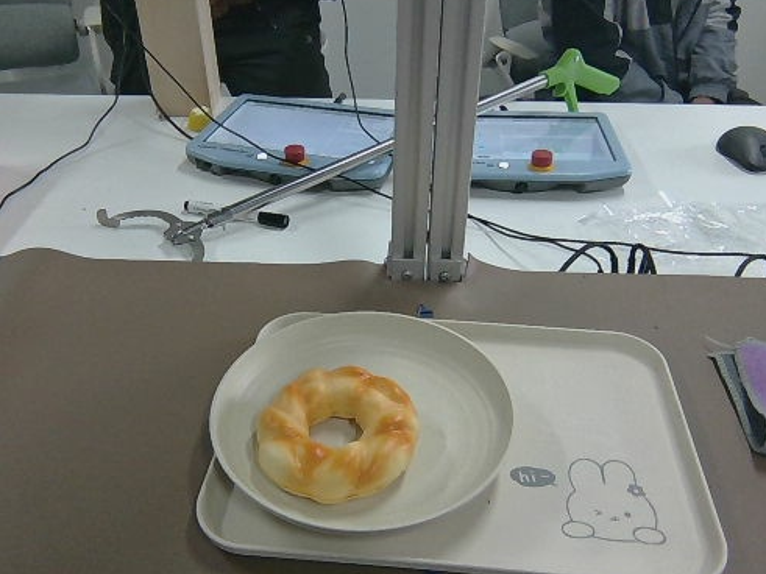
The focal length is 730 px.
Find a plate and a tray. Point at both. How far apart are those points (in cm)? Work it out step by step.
Plate: pixel (457, 390), depth ≈ 51.5 cm
Tray: pixel (599, 499), depth ≈ 45.0 cm
Offset across the image ≈ 10.1 cm
Depth offset = 51.5 - 45.0 = 6.5 cm
Distance = √(offset across the image² + depth offset²) = √(10.1² + 6.5²) = 12.0 cm
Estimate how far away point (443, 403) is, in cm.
50.9
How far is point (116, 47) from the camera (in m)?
1.497
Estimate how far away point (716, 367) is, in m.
0.551
